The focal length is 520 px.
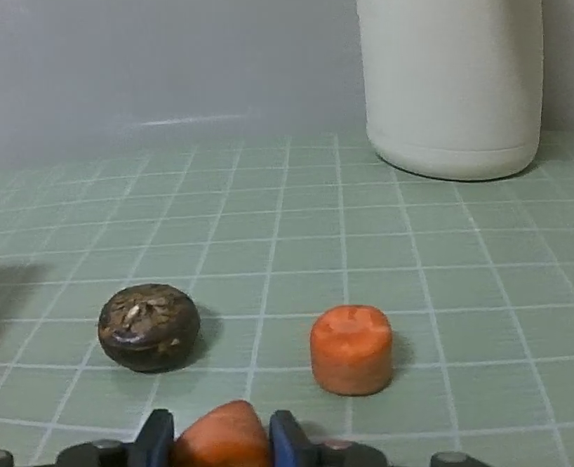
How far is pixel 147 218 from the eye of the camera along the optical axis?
32.7 cm

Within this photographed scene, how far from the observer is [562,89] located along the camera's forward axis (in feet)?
1.353

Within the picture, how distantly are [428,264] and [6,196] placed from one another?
0.349 m

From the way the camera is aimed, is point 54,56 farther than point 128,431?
Yes

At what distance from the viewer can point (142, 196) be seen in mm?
359

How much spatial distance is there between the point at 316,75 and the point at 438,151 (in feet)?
0.515

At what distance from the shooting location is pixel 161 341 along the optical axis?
0.633 feet

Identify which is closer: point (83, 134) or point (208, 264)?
point (208, 264)

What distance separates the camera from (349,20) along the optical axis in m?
0.412

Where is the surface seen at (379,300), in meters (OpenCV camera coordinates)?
(0.042, 0.029, 0.231)

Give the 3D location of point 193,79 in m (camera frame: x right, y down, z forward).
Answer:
(-0.080, -0.139, 0.449)

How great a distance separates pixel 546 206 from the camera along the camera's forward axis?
296 mm

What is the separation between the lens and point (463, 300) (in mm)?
225

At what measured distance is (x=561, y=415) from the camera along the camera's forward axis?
6.31 inches

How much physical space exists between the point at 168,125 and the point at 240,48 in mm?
100

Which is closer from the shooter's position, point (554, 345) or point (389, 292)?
point (554, 345)

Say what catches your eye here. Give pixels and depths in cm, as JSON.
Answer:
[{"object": "dark brown wrinkled round fruit", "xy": [149, 329], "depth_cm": 19.3}, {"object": "pale green gridded tabletop", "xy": [516, 313], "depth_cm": 21.3}, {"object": "orange carrot chunk", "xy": [224, 462], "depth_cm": 12.0}]

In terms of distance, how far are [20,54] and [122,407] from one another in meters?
0.410
